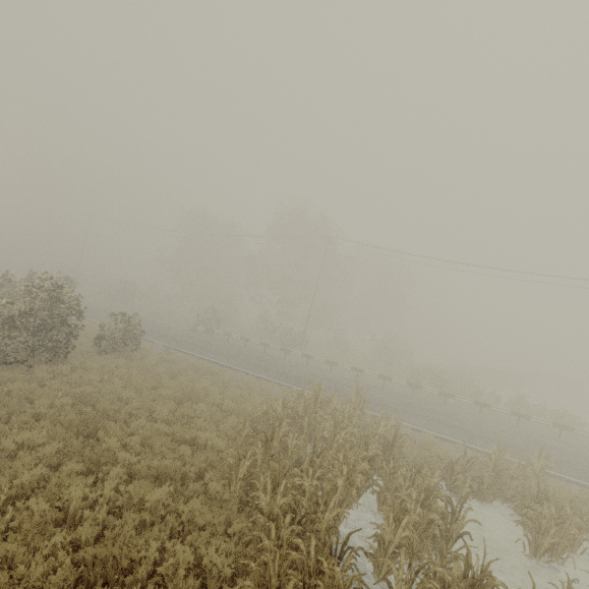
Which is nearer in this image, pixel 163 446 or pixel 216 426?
pixel 163 446

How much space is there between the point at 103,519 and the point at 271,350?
79.3 ft

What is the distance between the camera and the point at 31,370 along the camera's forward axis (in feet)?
42.3

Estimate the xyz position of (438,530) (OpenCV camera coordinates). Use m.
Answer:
(2.97, 4.89, 6.70)

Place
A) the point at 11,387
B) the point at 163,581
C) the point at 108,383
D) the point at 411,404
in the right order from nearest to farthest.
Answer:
the point at 163,581 → the point at 11,387 → the point at 108,383 → the point at 411,404

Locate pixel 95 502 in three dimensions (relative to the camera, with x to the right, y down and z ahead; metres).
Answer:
(-4.16, 4.34, 6.52)

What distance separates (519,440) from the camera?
16.1 m

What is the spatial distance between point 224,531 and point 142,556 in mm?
1589

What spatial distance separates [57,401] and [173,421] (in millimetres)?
3558

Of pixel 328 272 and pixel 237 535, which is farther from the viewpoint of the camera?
pixel 328 272

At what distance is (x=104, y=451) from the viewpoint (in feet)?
25.3

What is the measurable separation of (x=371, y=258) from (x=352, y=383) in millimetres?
34023

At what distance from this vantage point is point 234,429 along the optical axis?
10358 millimetres

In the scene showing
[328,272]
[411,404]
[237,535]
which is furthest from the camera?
[328,272]

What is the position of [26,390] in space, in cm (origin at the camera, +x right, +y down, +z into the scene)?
(-853, 307, 998)

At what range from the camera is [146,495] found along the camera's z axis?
6352mm

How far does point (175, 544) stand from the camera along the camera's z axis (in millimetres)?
5719

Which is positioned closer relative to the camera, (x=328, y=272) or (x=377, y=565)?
(x=377, y=565)

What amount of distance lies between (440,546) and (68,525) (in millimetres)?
7619

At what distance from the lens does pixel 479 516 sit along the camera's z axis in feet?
33.5

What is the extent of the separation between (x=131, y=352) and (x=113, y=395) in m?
6.21

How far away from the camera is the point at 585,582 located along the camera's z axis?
8337mm
